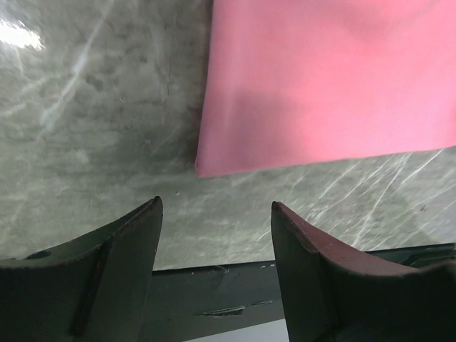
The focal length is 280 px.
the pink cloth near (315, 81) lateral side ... Right
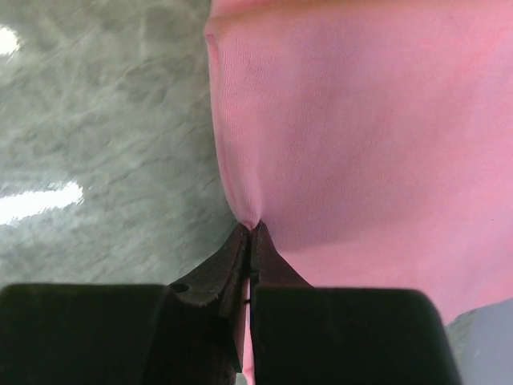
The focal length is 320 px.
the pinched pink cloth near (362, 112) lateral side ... Right
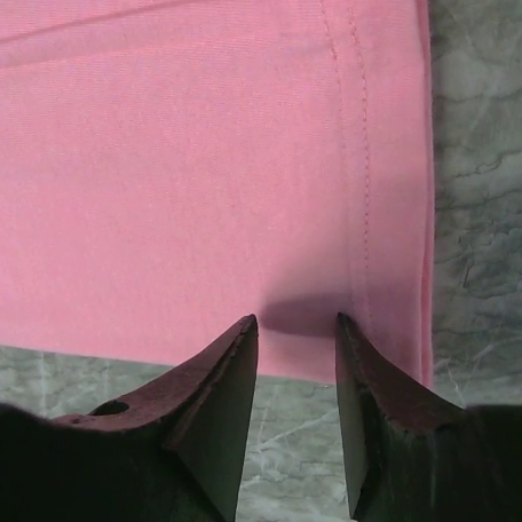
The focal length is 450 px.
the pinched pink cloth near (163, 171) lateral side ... Left
